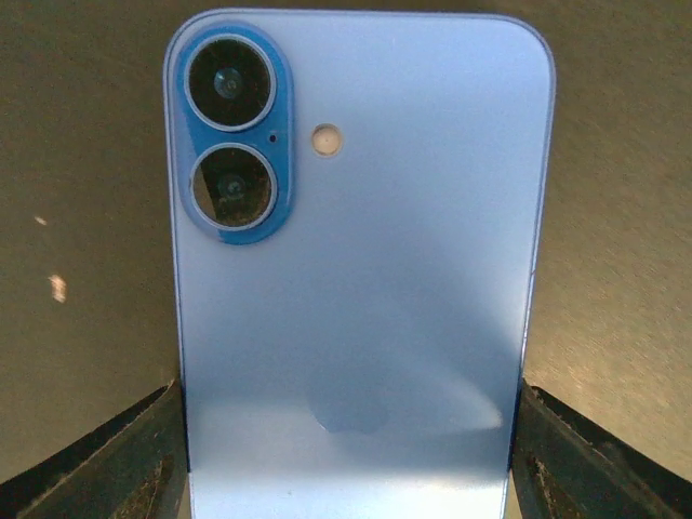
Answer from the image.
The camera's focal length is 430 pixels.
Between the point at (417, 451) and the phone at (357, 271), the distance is 4.1 centimetres.
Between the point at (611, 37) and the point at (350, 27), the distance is 5.4 centimetres.
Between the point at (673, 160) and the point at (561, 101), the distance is 2.8 centimetres.
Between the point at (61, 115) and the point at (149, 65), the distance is 2.1 centimetres.
